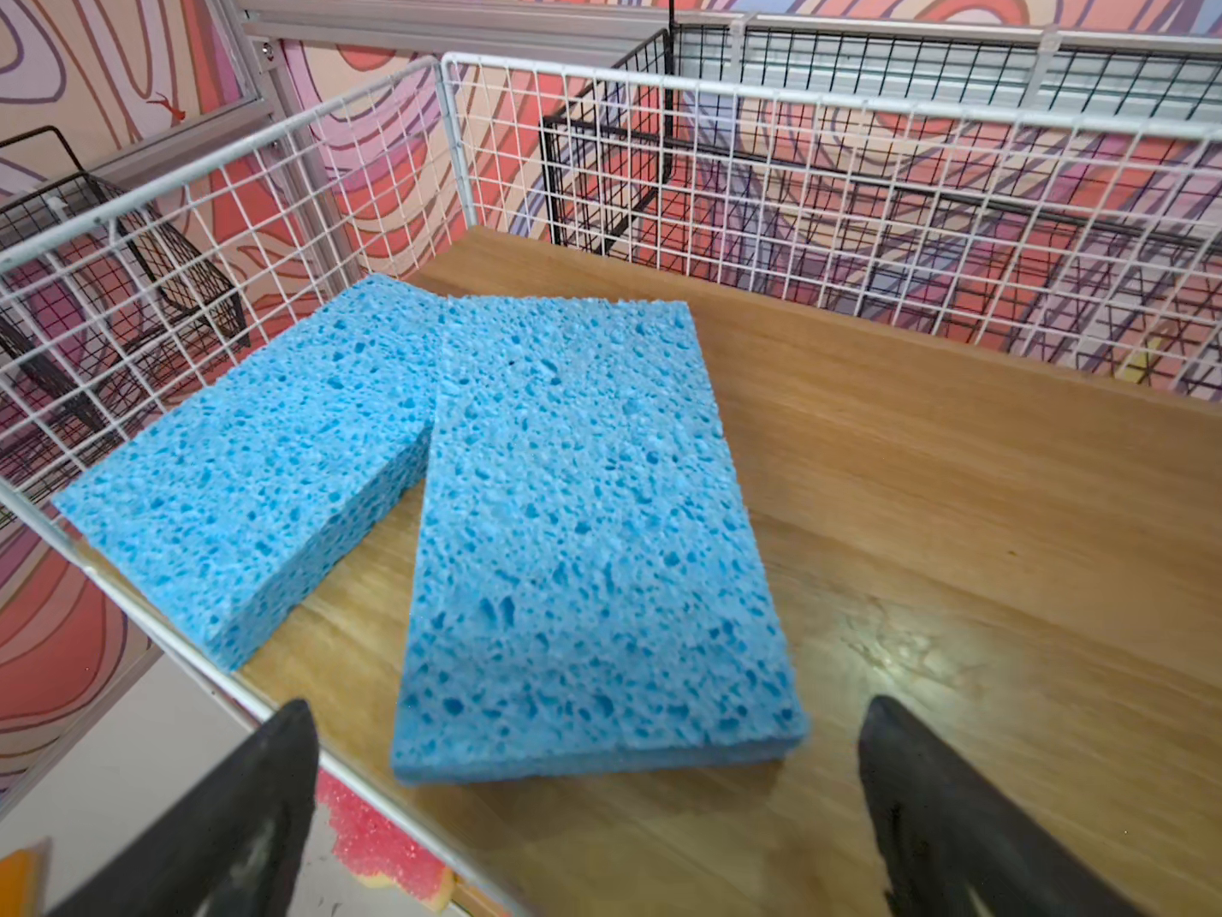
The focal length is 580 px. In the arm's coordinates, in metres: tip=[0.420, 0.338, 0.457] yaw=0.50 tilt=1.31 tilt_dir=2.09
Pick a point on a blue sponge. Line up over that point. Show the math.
Blue sponge: at (598, 651)
Where the gripper would land: (579, 753)
Error right in the image: about 0.004 m
Error up in the image: about 0.016 m
Image right, in the arm's axes = (cos(yaw), sin(yaw)) = (cos(0.50), sin(0.50)) = (0.878, 0.479)
Image up, in the arm's axes = (-sin(yaw), cos(yaw)) = (-0.479, 0.878)
Move = error right * image right + error up * image up = 0.004 * (0.878, 0.479) + 0.016 * (-0.479, 0.878) = (-0.004, 0.016) m
New position = tip + move = (0.420, 0.338) + (-0.004, 0.016) = (0.416, 0.354) m
Distance to move = sqrt((-0.004)^2 + 0.016^2) = 0.016 m
Lined up before the move (within 0.02 m)? 0.016 < 0.02, so yes
